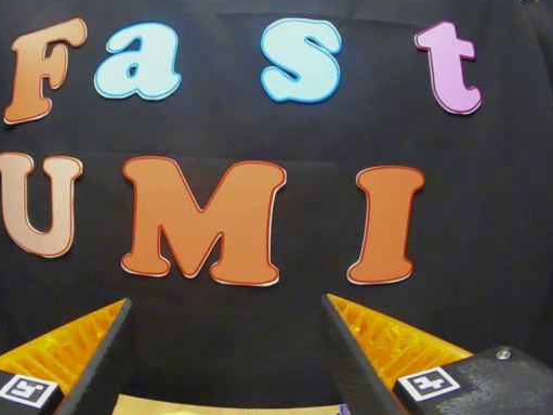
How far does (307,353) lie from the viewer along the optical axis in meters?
0.792

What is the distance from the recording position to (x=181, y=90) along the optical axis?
76.8 centimetres

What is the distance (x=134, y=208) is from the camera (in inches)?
30.60

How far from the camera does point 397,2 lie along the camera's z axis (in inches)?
31.01

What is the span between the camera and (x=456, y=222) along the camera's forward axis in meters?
0.793

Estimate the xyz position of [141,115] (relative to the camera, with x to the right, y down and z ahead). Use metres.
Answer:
(-0.319, -0.246, 0.770)

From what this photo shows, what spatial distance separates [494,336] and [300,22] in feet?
3.617

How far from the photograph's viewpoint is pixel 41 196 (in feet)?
2.556

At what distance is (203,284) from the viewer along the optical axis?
787mm

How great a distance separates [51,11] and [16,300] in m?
1.018

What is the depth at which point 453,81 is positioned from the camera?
2.586 feet

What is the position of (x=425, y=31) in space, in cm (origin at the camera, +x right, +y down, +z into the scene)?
(42.4, -51.2, 78.6)

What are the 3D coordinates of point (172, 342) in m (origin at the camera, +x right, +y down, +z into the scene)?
(-0.238, 0.390, 0.791)

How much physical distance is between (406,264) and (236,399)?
22.29 inches

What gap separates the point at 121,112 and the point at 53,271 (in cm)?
51.4

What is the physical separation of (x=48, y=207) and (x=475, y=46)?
127.2 centimetres

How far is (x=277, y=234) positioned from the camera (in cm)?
78.2

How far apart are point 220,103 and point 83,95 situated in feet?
1.204
